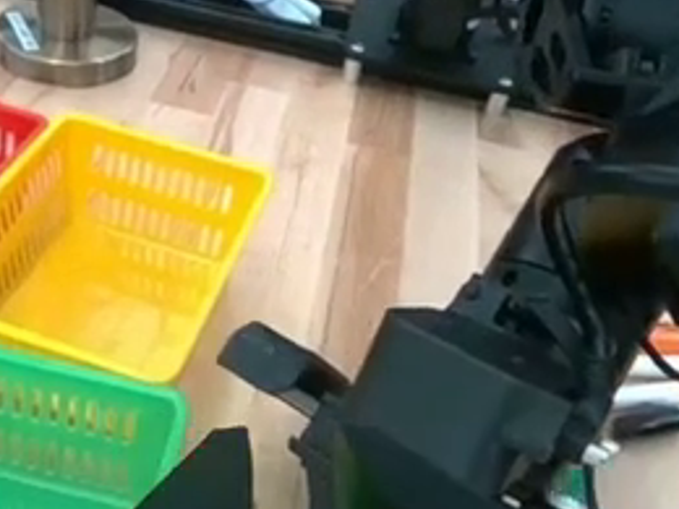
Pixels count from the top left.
Say the depth of the spot at pixel (588, 392). About 249 millimetres from the camera.
Is distance camera to the spot at pixel (314, 173) smaller than 800 millimetres? Write 1 for yes and 0 for no. 1
Find the depth of the spot at pixel (254, 207). Maybe 389 millimetres.
Who's farther from the camera here, the spot at pixel (615, 507) or the spot at pixel (14, 53)? It would be the spot at pixel (14, 53).
